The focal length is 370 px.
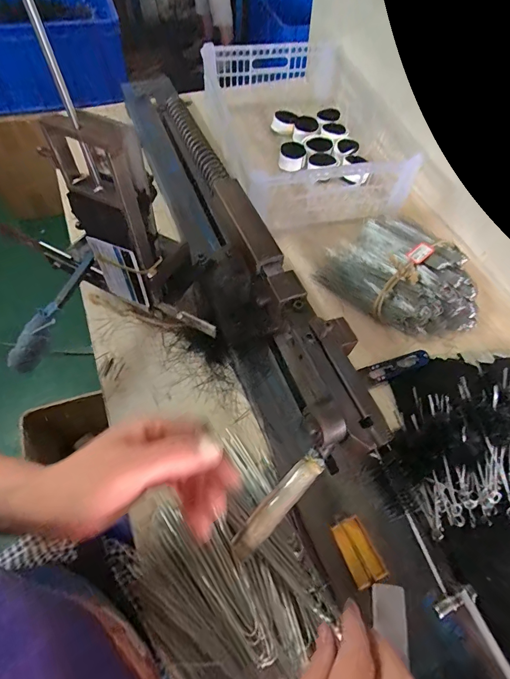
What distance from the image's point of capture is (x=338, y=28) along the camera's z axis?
0.639 m

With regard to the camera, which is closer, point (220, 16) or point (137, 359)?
point (137, 359)

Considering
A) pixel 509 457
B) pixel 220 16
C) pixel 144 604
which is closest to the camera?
pixel 144 604

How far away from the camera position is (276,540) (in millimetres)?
348

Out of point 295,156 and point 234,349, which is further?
point 295,156

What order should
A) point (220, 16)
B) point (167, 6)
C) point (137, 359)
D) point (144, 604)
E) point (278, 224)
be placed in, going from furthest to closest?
point (167, 6) > point (220, 16) > point (278, 224) > point (137, 359) > point (144, 604)

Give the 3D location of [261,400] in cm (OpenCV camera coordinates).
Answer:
(0.8, 7.0, 42.2)

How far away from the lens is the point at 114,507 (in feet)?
0.781

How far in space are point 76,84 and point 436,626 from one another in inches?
61.69

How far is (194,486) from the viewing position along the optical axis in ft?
0.878

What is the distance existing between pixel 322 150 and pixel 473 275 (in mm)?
338

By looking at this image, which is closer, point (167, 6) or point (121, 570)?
point (121, 570)

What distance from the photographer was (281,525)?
0.356 meters

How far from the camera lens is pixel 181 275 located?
458mm

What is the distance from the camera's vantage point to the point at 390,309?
0.497m

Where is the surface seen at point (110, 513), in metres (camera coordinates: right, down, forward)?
(-0.093, 0.112, 0.243)

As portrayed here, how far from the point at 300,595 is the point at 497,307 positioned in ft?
1.543

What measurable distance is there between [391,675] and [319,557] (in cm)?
13.6

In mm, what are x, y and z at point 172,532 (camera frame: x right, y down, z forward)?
(-81, 190, 369)

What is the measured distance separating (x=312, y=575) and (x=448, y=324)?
360 millimetres

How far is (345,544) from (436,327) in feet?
1.025

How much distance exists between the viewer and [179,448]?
24.6 cm

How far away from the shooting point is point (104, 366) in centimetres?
47.1
